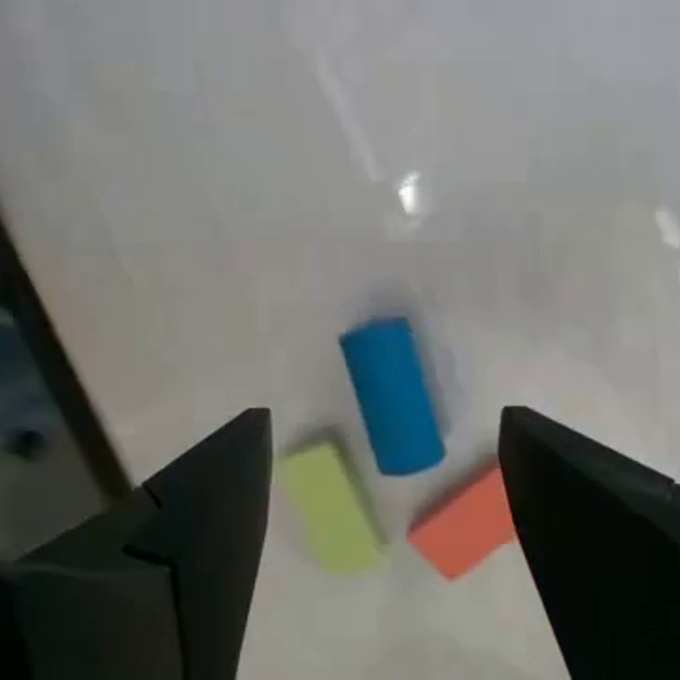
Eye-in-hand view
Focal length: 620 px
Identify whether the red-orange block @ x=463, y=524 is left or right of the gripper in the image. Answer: Right.
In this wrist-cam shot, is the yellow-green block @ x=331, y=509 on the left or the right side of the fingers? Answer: Left.
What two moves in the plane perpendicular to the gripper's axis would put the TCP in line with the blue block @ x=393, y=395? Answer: Right by 0.4 inches; down by 2.2 inches.
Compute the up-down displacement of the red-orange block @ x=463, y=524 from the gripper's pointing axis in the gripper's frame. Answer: Down by 4.7 inches.
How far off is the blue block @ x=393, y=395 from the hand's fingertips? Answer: 5.7 inches.
